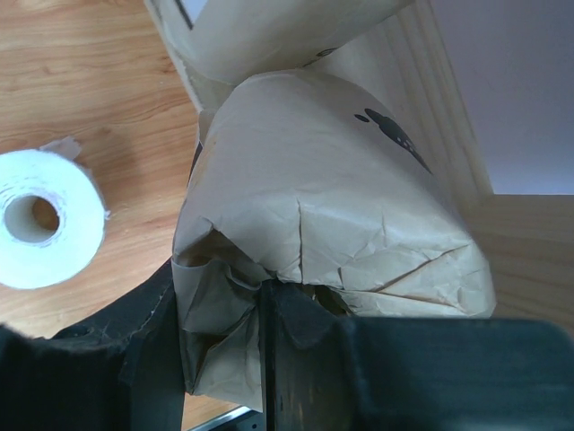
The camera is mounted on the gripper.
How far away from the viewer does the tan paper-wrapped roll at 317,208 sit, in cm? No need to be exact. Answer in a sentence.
The tan paper-wrapped roll at 317,208 has a depth from the camera of 10 cm.
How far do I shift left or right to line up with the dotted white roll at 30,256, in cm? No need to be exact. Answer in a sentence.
Lining my fingers up with the dotted white roll at 30,256 takes a sideways move of 16 cm left.
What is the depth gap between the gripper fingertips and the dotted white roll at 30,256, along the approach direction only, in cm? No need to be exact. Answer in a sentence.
To be level with the dotted white roll at 30,256, the gripper must still advance 8 cm.
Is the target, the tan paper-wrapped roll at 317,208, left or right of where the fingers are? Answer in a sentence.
To grasp the tan paper-wrapped roll at 317,208, the jaws have to slide right.
